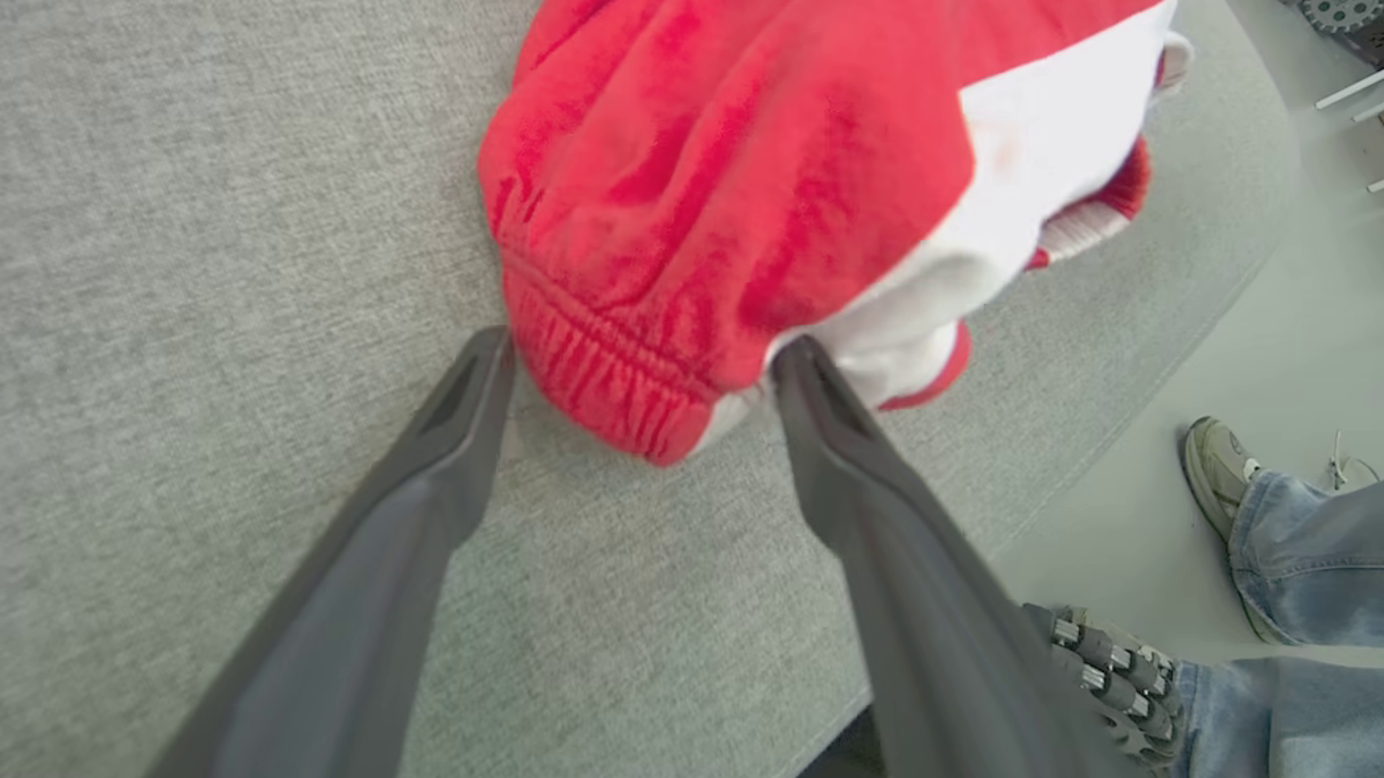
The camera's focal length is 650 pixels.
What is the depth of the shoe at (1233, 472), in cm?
81.2
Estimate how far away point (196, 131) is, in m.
0.115
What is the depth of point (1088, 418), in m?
0.220
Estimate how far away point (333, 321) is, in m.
0.117
